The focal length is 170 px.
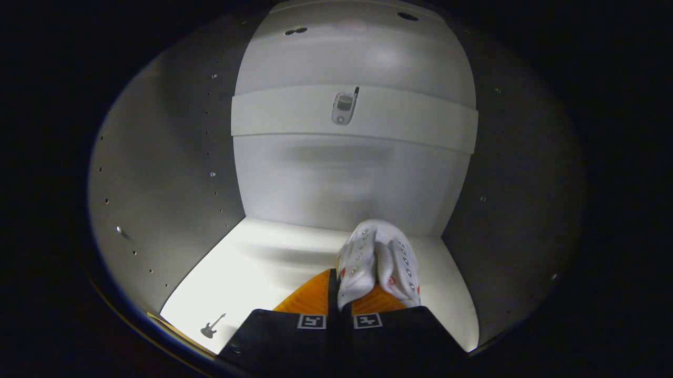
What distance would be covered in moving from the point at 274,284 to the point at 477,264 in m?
0.228

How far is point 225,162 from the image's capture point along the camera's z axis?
213 mm

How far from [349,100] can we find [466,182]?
0.192m

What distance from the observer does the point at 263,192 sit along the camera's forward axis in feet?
0.824

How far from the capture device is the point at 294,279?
0.167 metres

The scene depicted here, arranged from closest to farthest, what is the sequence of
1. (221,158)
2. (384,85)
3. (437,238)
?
(384,85)
(221,158)
(437,238)

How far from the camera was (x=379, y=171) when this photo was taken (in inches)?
8.34

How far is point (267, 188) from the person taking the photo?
0.246 metres

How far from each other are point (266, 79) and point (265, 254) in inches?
10.69

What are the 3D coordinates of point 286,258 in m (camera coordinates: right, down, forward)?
(-0.068, 0.091, 0.200)

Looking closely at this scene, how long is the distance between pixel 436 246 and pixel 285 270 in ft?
0.715

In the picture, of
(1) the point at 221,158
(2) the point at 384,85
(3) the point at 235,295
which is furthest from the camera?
(1) the point at 221,158

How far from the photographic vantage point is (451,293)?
0.457 feet

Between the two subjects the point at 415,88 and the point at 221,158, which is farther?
the point at 221,158

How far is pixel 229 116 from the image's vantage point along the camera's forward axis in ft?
0.624

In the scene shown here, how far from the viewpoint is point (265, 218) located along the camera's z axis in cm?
27.7

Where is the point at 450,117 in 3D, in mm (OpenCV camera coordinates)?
(137, -112, 160)

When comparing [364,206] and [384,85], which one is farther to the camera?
[364,206]

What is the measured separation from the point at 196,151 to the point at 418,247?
33.8cm

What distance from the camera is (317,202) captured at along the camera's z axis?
0.810 feet

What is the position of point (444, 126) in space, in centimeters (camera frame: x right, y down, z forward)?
(12.8, -9.9, 16.8)

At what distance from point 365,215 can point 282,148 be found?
159 millimetres

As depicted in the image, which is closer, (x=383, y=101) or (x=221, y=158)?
(x=383, y=101)
